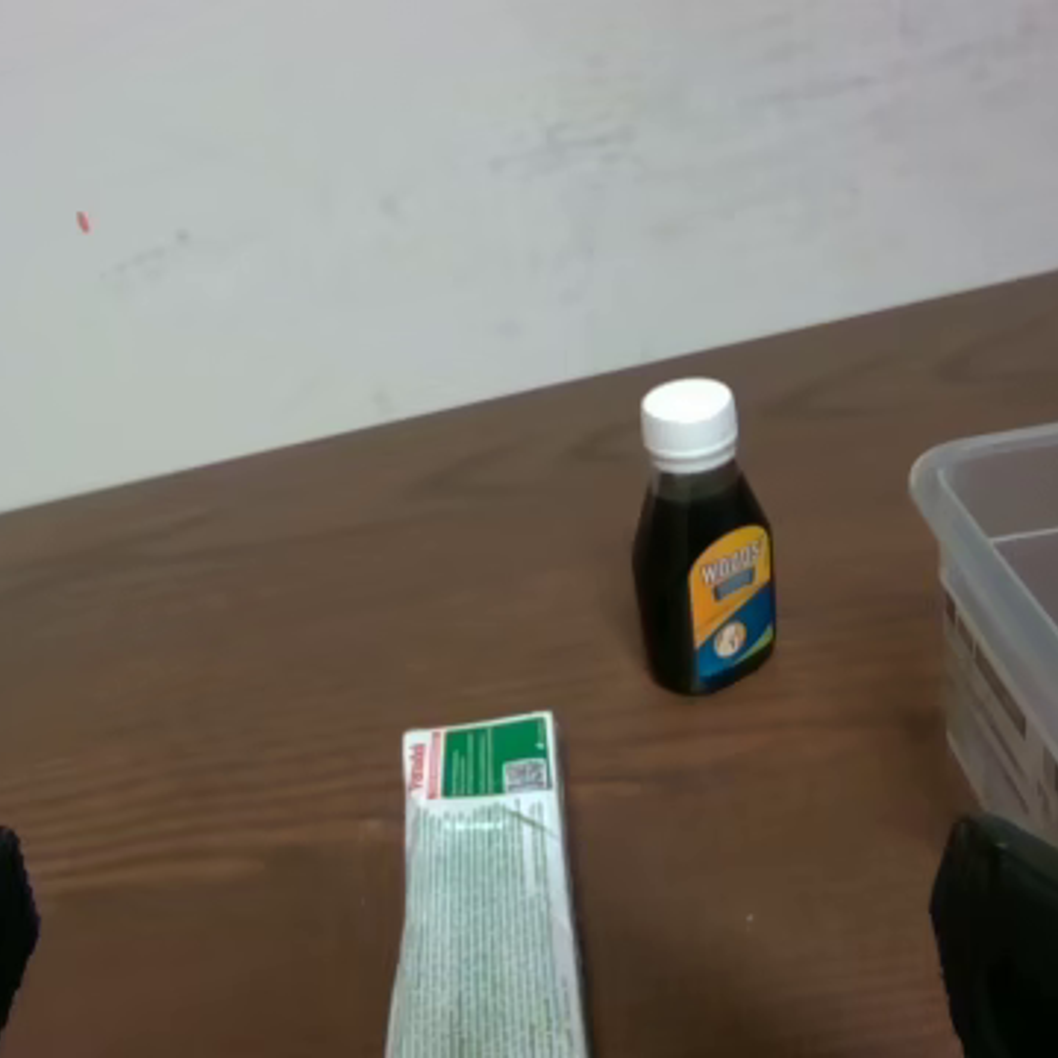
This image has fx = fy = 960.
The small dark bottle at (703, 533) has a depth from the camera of 316 mm.
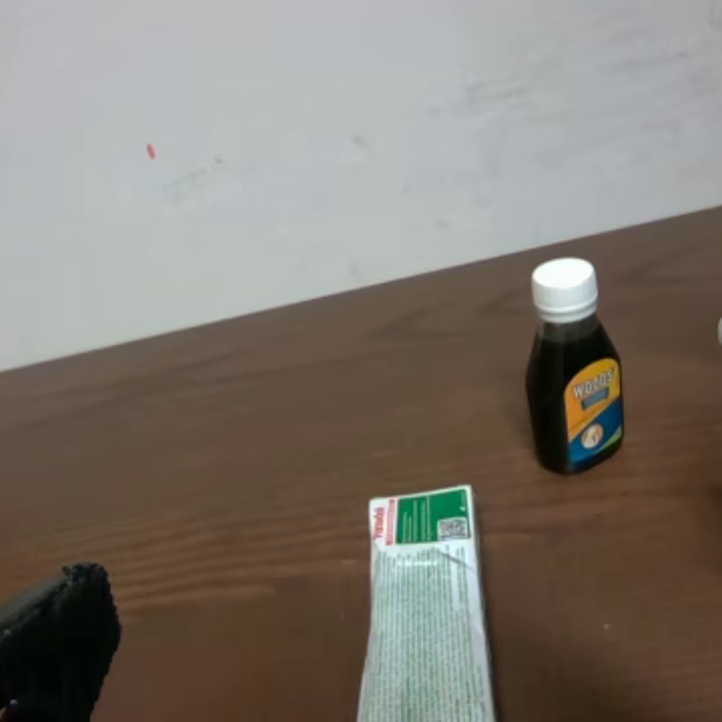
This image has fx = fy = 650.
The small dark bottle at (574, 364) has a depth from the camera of 315 mm.
